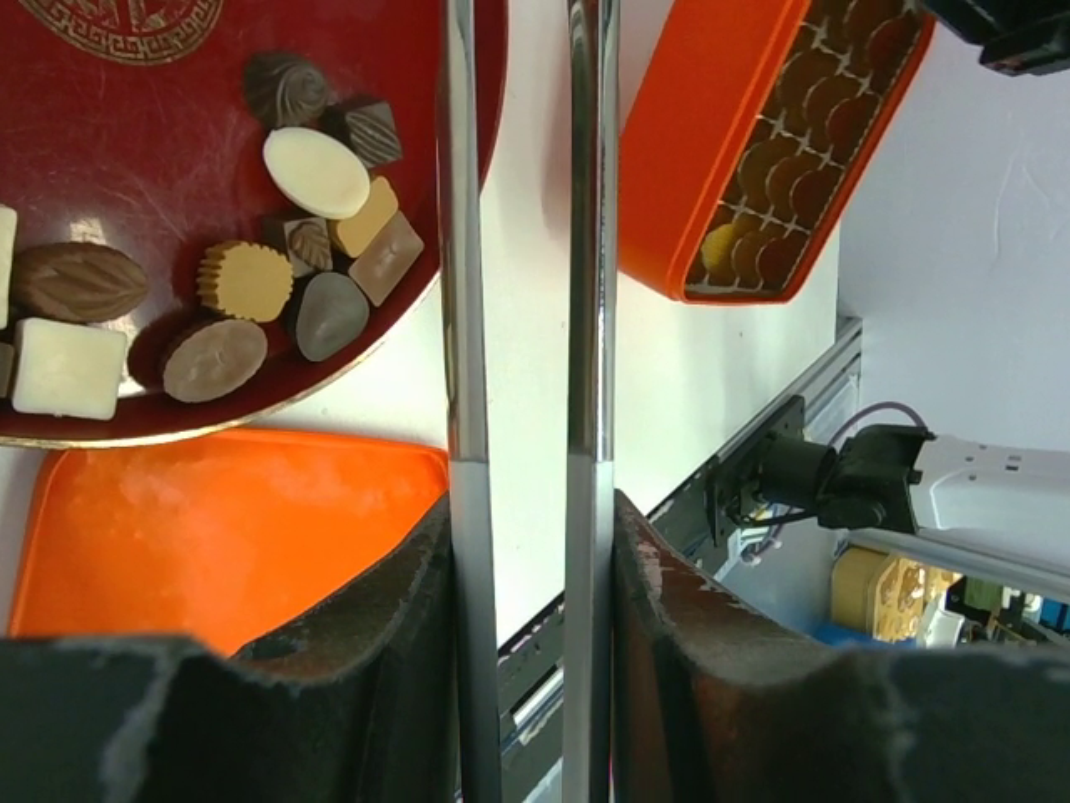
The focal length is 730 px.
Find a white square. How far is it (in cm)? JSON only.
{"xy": [71, 355], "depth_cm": 21.0}
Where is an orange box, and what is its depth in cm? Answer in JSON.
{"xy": [751, 76], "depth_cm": 31.2}
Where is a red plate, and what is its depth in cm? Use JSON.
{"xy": [56, 107], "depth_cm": 21.0}
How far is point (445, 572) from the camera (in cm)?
10.0
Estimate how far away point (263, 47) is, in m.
0.254
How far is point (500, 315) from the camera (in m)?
0.379
